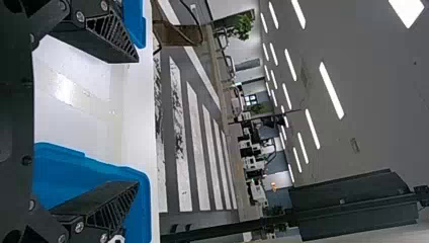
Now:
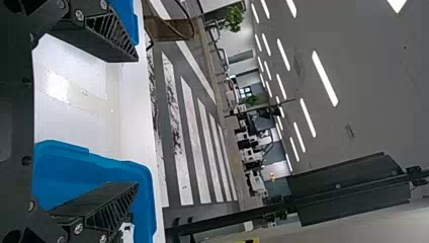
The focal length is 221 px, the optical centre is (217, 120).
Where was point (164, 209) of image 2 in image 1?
[162, 214]
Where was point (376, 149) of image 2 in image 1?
[382, 165]
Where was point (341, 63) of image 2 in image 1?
[348, 75]
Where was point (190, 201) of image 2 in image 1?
[189, 208]
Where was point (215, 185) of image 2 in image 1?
[215, 192]
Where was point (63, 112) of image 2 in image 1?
[62, 113]
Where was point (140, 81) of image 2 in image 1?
[144, 84]
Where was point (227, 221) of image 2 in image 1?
[225, 231]
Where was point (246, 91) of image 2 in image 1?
[251, 99]
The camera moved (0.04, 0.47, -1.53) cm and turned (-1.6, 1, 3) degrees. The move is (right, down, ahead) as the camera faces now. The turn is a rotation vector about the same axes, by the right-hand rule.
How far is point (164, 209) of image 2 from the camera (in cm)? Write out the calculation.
In image 1: (162, 214)
Lens distortion: small
Without the rotation = (162, 214) rotated by (1.6, -1, -3) degrees = (163, 210)
Parallax in x = 163 − 164 = -1 px, too small to triangulate
Depth ≈ 213.6 cm
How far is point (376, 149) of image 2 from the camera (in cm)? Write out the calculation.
In image 1: (382, 165)
Lens distortion: small
Without the rotation = (382, 165) rotated by (1.6, -1, -3) degrees = (377, 150)
Parallax in x = 377 − 376 = 1 px, too small to triangulate
Depth ≈ 327.9 cm
